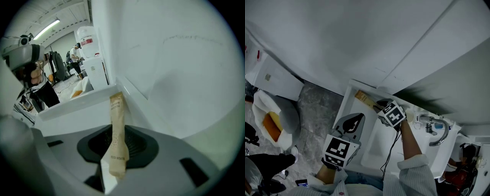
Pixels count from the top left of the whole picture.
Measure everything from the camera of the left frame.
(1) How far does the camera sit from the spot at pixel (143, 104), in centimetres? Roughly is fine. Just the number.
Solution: 11
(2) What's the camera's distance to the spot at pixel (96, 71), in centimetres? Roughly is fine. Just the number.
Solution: 75
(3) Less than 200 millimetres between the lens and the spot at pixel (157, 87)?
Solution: yes
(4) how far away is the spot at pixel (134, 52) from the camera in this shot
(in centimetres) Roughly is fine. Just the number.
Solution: 11
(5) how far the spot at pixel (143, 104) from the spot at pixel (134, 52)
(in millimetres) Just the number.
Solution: 113
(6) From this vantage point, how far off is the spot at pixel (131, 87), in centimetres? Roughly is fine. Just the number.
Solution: 15
